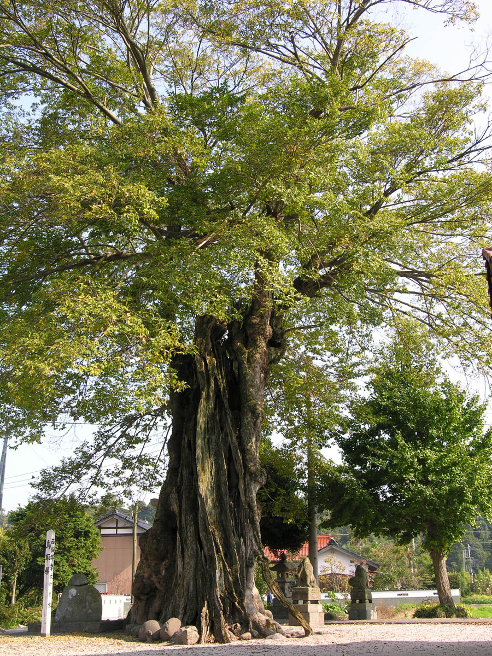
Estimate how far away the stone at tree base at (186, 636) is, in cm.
819.5
